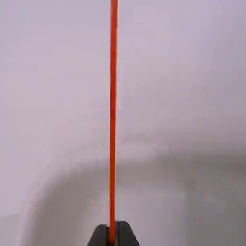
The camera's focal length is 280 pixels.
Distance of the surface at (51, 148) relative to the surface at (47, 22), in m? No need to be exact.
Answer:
About 0.11 metres apart.
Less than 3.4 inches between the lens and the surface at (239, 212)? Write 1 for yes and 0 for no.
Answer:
0
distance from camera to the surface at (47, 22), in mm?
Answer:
Estimated at 236 millimetres.
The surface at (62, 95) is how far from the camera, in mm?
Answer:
The camera is 211 millimetres from the surface at (62, 95).
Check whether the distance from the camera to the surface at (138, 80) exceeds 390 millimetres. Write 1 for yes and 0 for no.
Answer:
0
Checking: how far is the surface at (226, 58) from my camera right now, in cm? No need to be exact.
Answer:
Looks like 17 centimetres.
